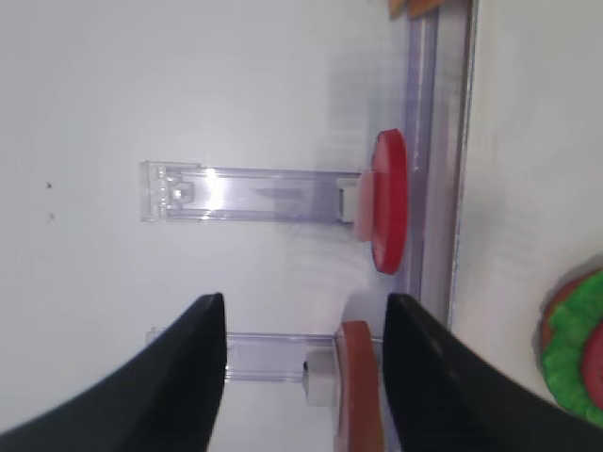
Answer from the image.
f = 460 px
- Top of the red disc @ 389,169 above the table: 82 millimetres
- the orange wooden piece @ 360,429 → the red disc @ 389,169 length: 128 millimetres
